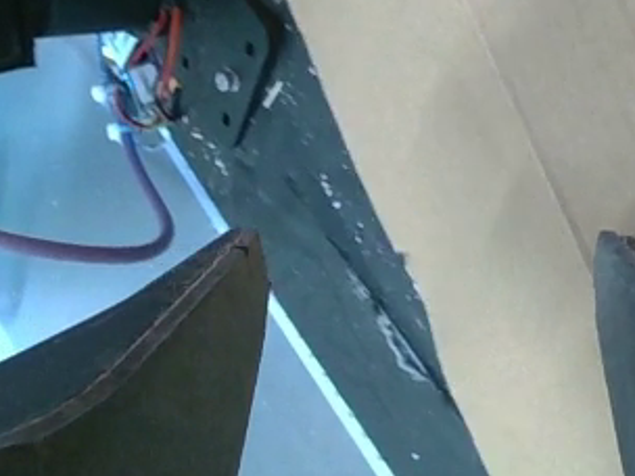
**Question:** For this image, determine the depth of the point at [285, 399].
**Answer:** 17.0 inches

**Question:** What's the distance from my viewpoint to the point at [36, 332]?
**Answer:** 27.9 inches

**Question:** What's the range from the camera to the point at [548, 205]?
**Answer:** 6.4 inches

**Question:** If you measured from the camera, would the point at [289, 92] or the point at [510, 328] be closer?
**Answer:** the point at [510, 328]

